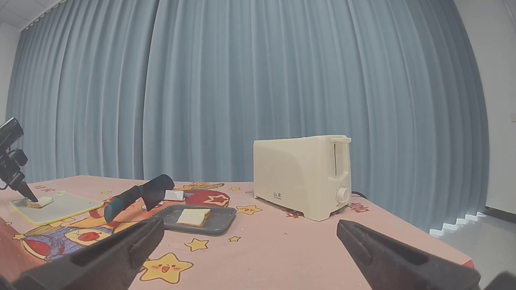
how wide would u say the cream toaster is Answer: I'd estimate 15.0 centimeters.
